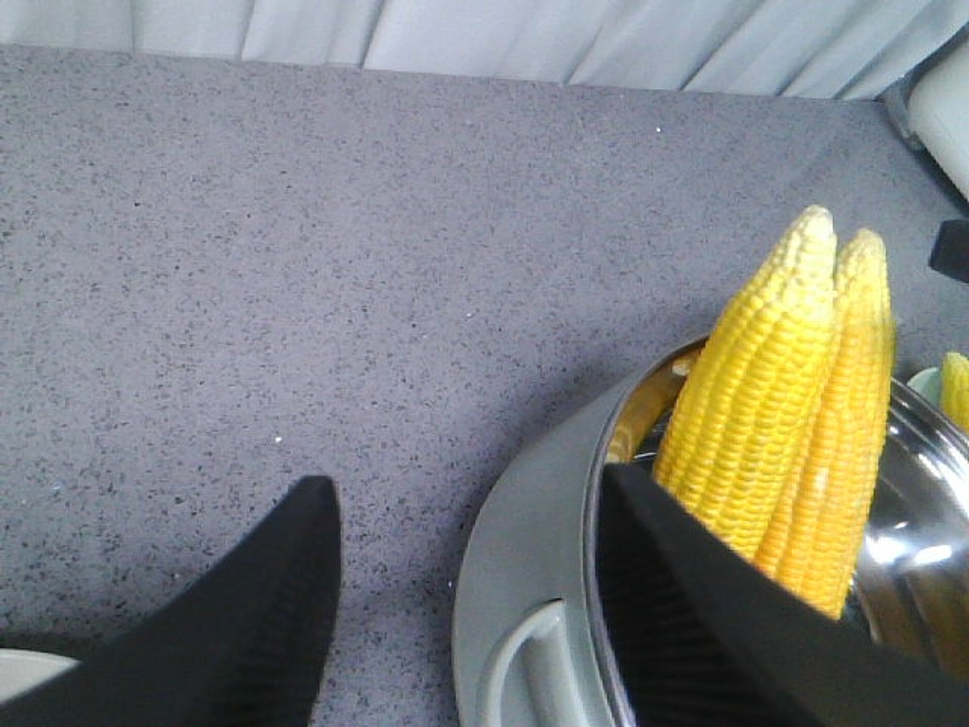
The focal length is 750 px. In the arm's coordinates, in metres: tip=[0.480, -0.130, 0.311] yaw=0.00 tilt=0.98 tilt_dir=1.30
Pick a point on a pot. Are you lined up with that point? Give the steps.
Pot: pixel (533, 650)
Spot straight below the gripper: (234, 692)
Gap right in the picture ≈ 0.077 m
Gap up in the picture ≈ 0.003 m
Picture right, in the arm's axes = (cos(yaw), sin(yaw)) = (cos(0.00), sin(0.00)) = (1.000, 0.000)
Picture up, in the arm's axes = (-sin(yaw), cos(yaw)) = (0.000, 1.000)
Move = gap right * picture right + gap up * picture up = 0.077 * (1.000, 0.000) + 0.003 * (0.000, 1.000) = (0.077, 0.003) m
Goal = tip + move = (0.480, -0.130) + (0.077, 0.003) = (0.557, -0.127) m
Distance to move = sqrt(0.077^2 + 0.003^2) = 0.077 m
Lined up (within 0.02 m)? 0.077 >= 0.02, so no
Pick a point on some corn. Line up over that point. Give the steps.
Corn: pixel (742, 420)
Spot straight below the gripper: (234, 692)
Gap right in the picture ≈ 0.140 m
Gap up in the picture ≈ 0.076 m
Picture right, in the arm's axes = (cos(yaw), sin(yaw)) = (cos(0.00), sin(0.00)) = (1.000, 0.000)
Picture up, in the arm's axes = (-sin(yaw), cos(yaw)) = (0.000, 1.000)
Move = gap right * picture right + gap up * picture up = 0.140 * (1.000, 0.000) + 0.076 * (0.000, 1.000) = (0.140, 0.076) m
Goal = tip + move = (0.480, -0.130) + (0.140, 0.076) = (0.620, -0.054) m
Distance to move = sqrt(0.140^2 + 0.076^2) = 0.159 m
Lined up to begin with (within 0.02 m)? 0.159 >= 0.02, so no
